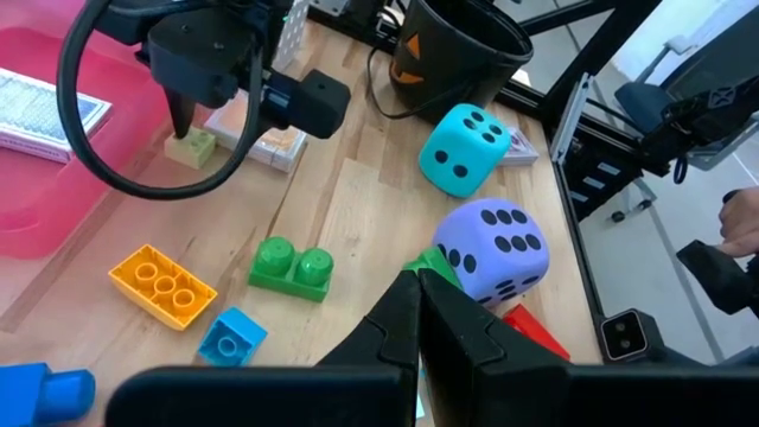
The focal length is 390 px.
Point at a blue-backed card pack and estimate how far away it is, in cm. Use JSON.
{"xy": [32, 135], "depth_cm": 29.3}
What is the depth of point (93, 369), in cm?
23.8
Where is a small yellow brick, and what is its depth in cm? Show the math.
Location: (187, 150)
Endpoints: (182, 163), (196, 128)
Apparent span = √((196 - 182)² + (163 - 128)²) = 38 px
Actual span ≈ 3.7 cm
Depth = focal length × actual span / apparent span = 390 × 3.7 / 38 = 38.0 cm
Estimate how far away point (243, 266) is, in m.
0.317
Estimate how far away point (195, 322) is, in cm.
27.6
